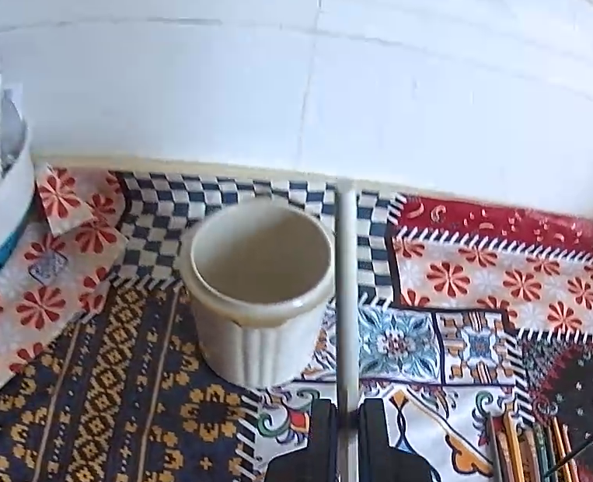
the thin white stick at [347, 291] depth estimate (inches): 5
the white ribbed cup at [261, 291] depth (inches): 12
depth to the point at [440, 368] (inches): 13
